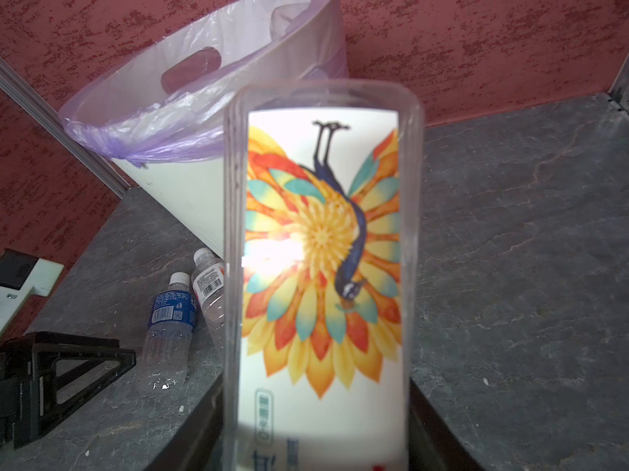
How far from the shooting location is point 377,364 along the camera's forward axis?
0.067 meters

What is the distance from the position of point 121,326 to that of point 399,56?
67.6 cm

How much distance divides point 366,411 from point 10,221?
87.3cm

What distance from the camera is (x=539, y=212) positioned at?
1.209ft

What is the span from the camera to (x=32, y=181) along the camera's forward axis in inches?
24.46

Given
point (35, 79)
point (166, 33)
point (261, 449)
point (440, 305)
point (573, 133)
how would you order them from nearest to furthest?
point (261, 449) < point (440, 305) < point (573, 133) < point (166, 33) < point (35, 79)

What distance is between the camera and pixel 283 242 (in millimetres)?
70

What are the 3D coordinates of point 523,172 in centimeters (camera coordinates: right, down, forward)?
(31.9, -9.0, 41.2)

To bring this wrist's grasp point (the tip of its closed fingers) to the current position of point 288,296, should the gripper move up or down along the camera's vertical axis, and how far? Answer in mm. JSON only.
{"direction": "up", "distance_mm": 33}

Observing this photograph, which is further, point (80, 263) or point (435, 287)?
point (80, 263)

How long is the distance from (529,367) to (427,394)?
0.104 meters

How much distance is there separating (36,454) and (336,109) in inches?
23.91

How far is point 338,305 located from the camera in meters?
0.068

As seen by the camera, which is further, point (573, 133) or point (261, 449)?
point (573, 133)

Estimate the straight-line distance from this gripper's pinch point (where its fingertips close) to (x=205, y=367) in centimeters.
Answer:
34.8

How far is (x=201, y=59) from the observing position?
0.352 meters

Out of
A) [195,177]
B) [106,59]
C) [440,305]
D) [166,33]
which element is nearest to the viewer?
[195,177]

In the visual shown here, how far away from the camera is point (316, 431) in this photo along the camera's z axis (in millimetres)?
67

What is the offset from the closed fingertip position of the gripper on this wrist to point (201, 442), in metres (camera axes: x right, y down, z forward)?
(-0.025, 0.000, -0.029)

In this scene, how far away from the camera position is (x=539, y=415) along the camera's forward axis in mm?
256

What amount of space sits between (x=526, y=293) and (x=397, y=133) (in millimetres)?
346

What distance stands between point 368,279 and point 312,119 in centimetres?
4.2

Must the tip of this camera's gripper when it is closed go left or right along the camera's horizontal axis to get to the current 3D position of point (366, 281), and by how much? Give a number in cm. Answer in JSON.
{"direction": "right", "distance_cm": 1.7}

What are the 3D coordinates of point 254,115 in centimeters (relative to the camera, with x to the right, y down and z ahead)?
(-1.6, -3.0, 7.0)

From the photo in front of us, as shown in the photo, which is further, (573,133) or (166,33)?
(166,33)

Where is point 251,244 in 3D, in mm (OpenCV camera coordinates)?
(-17, 2, 70)

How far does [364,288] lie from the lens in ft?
0.224
